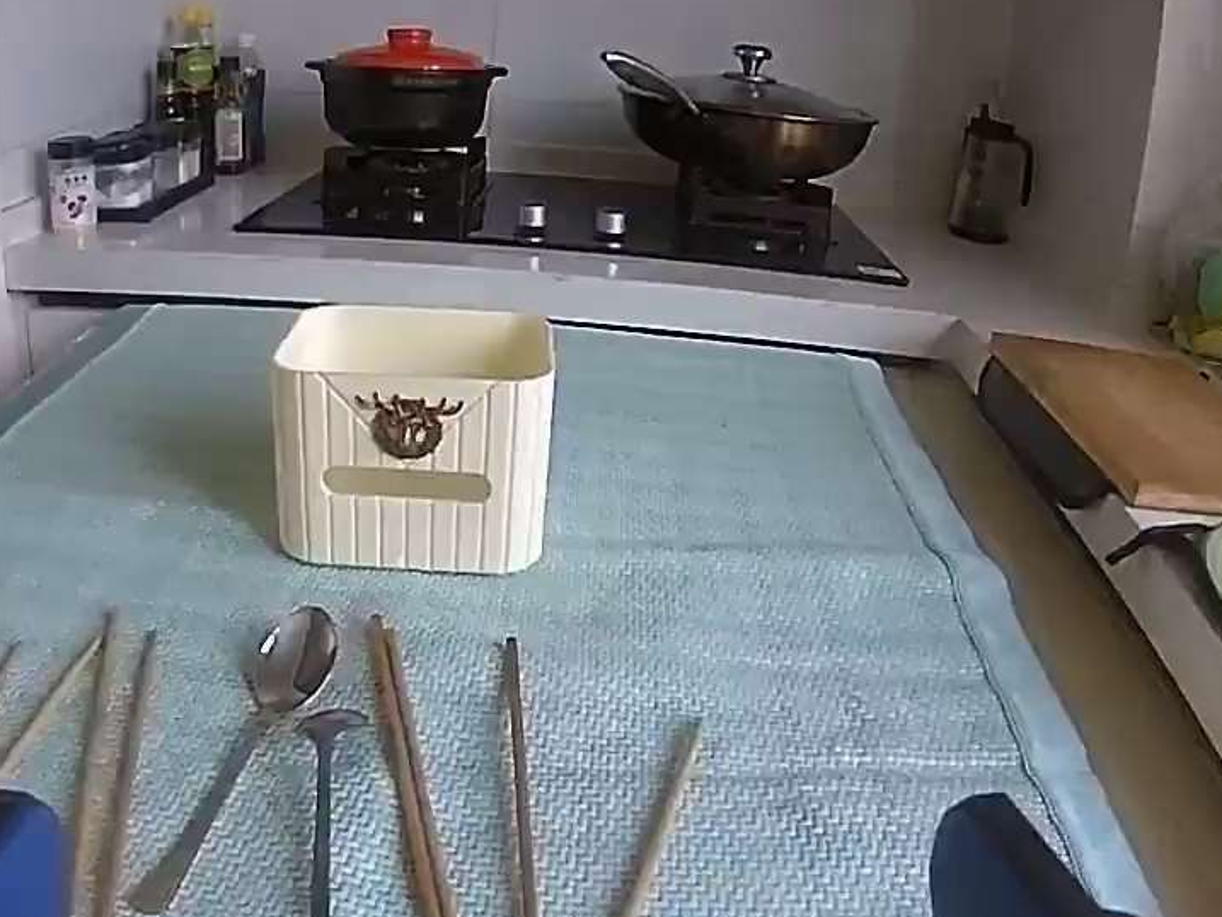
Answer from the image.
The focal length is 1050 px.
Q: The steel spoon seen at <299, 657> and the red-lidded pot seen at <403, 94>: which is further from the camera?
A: the red-lidded pot
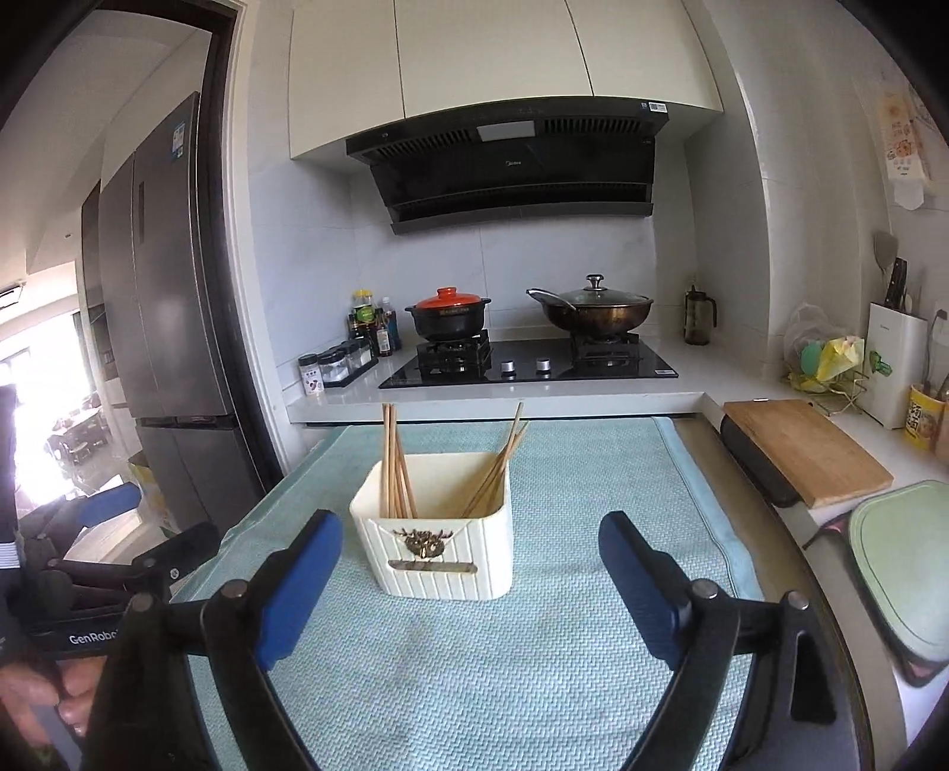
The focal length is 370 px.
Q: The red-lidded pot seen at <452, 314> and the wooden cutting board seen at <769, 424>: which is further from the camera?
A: the red-lidded pot
